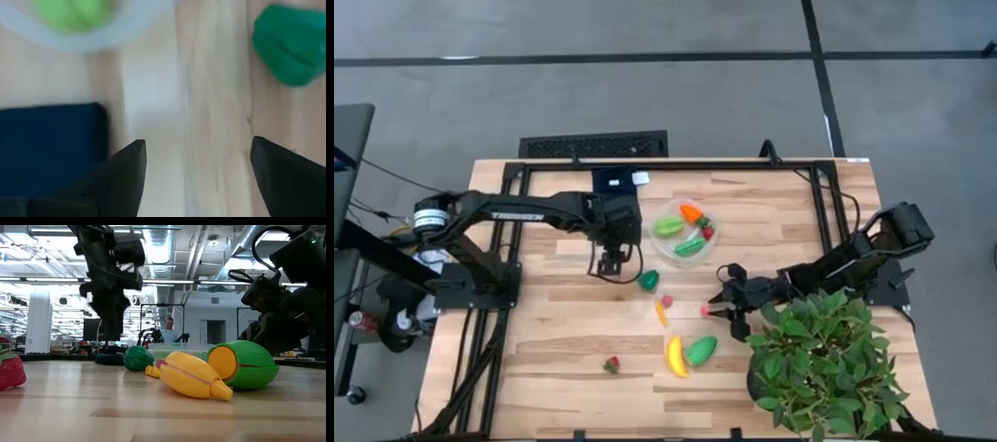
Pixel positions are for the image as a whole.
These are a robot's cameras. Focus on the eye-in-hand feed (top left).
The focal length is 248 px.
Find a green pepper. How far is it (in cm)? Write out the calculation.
Position in the image: (298, 43)
Edges: (290, 86), (301, 7)
Size in pixels = sqrt((301 - 290)**2 + (86 - 7)**2) = 80 px
Physical size ~ 4.9 cm
Distance from the camera = focal length * physical size / size in pixels = 248 * 4.9 / 80 = 15.2 cm
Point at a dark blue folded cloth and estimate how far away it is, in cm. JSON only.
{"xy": [20, 149], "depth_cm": 18.4}
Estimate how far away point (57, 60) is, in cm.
19.5
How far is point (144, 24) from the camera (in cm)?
18.8
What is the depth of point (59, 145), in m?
0.177
